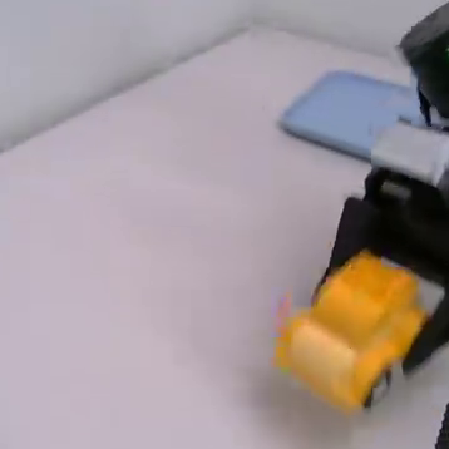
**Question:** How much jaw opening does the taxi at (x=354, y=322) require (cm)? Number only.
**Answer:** 5.8

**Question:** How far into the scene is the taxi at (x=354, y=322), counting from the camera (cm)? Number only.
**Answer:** 25.5

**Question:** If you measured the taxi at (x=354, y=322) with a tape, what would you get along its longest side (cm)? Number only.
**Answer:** 8.4

